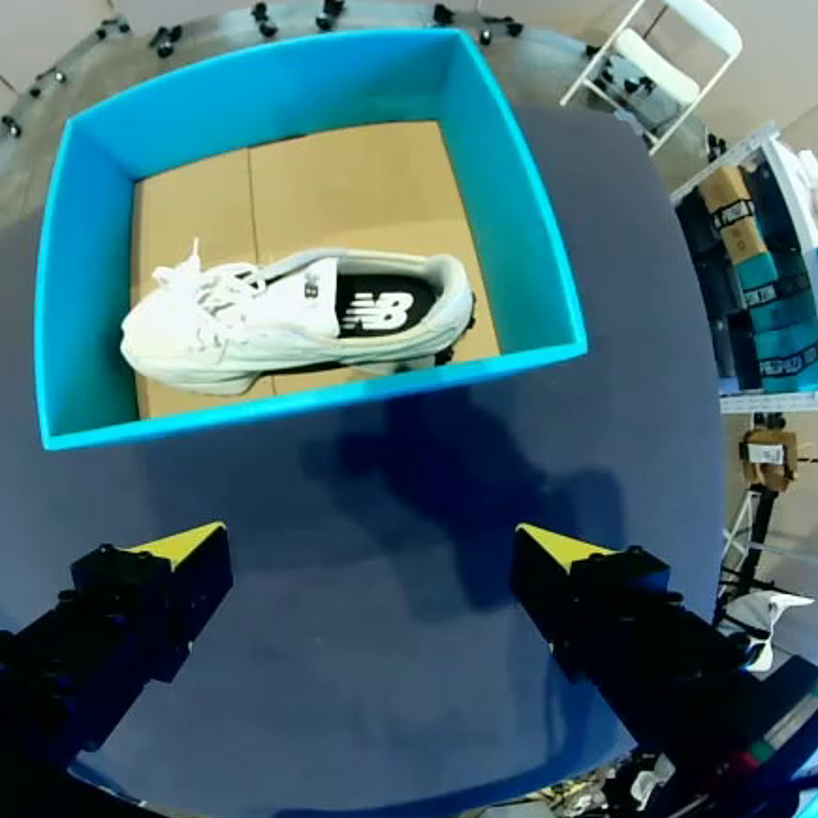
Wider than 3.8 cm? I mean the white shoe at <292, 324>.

Yes

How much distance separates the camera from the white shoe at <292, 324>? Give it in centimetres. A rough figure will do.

24

